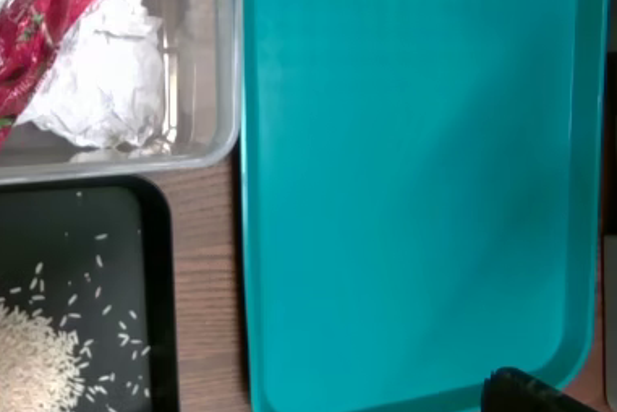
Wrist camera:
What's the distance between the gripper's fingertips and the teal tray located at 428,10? Roughly 13.9 inches
